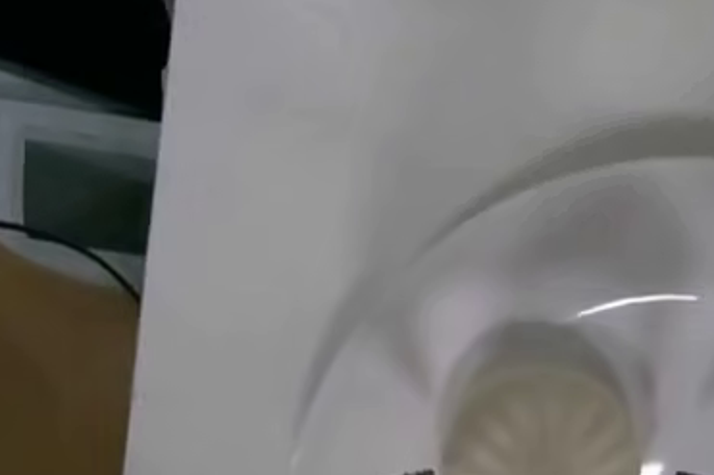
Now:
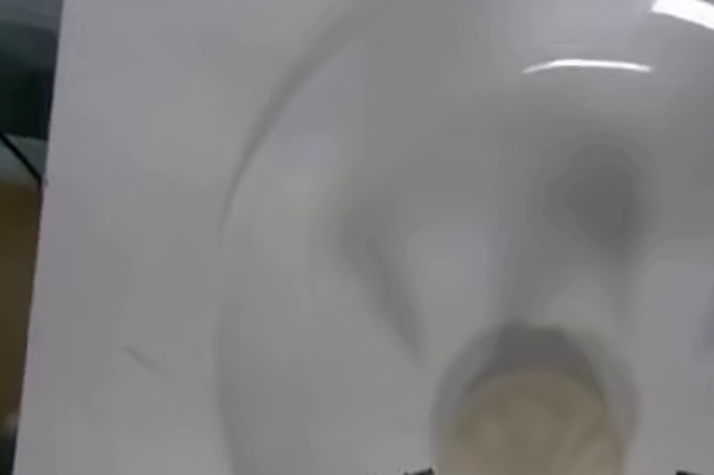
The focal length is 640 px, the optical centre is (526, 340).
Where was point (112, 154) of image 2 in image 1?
[193, 369]
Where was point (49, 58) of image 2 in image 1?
[146, 181]
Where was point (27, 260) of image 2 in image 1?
[127, 354]
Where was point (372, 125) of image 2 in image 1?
[439, 339]
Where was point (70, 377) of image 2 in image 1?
out of view
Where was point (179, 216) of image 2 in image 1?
[255, 425]
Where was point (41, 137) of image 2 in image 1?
[139, 252]
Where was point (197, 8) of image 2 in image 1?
[270, 225]
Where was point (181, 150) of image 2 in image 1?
[256, 362]
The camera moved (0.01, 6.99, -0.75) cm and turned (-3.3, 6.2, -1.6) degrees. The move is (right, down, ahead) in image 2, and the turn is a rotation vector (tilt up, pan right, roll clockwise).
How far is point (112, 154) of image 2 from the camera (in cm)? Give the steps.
Match in image 1: (193, 369)
Lens distortion: small
Without the rotation = (193, 369) rotated by (3.3, -6.2, 1.6) degrees = (99, 322)
Shift in y = 322 - 154 = 168 px
Pixels from centre = 322 - 340 = -18 px
Depth = (focal length · move down - pixels from centre · move ahead) / shift = (640 · 6.99 - (-18) · (-0.75)) / 168 = (4473.6 - 13.5) / 168 = 4460.1 / 168 = 26.5 cm
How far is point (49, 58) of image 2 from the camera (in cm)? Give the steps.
Match in image 1: (146, 181)
Lens distortion: small
Without the rotation = (146, 181) rotated by (3.3, -6.2, 1.6) degrees = (43, 115)
Shift in y = 115 - 58 = 57 px
Pixels from centre = 115 - 340 = -225 px
Depth = (focal length · move down - pixels from centre · move ahead) / shift = (640 · 6.99 - (-225) · (-0.75)) / 57 = (4473.6 - 168.75) / 57 = 4304.85 / 57 = 75.5 cm
